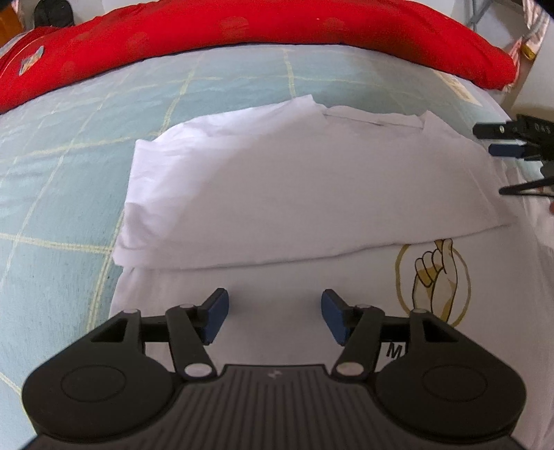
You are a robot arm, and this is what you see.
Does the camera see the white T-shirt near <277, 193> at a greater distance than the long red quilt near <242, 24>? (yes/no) no
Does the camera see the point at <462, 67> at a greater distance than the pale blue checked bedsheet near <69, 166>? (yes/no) yes
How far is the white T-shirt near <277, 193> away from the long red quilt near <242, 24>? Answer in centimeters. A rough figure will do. roughly 40 cm
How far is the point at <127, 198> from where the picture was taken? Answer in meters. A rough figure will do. Around 0.20 m.
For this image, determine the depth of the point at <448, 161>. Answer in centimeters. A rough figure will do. About 24 cm.
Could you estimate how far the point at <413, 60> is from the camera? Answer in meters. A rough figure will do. It's roughly 0.43 m from the lens.
